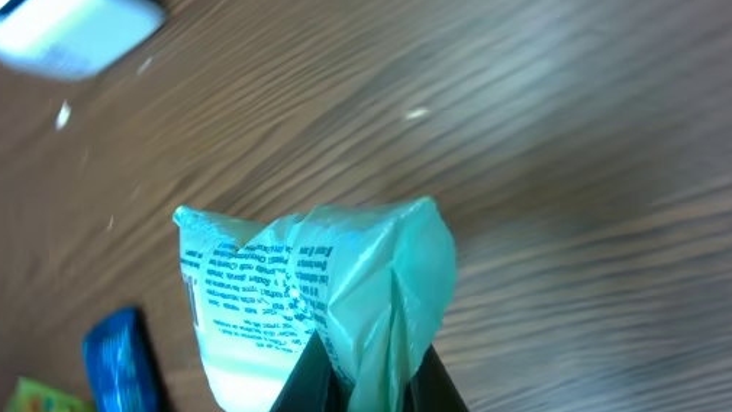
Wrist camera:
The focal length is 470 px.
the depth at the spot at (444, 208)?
Approximately 26.1cm.

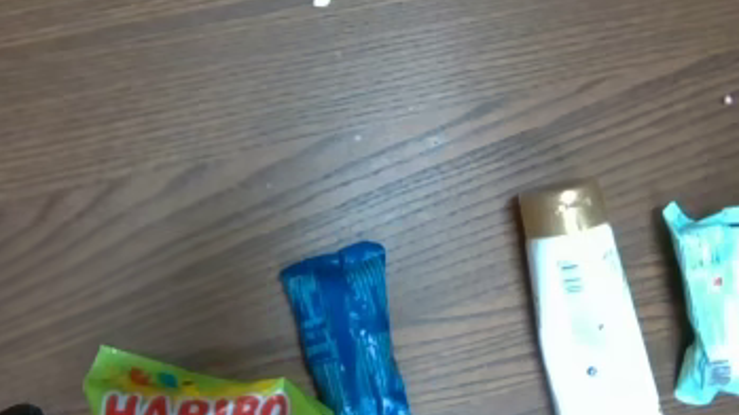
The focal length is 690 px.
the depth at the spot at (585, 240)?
Approximately 38.8cm.

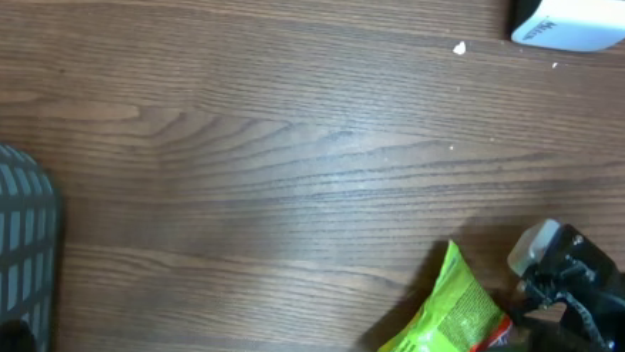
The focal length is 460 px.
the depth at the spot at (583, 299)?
Approximately 31.1cm.

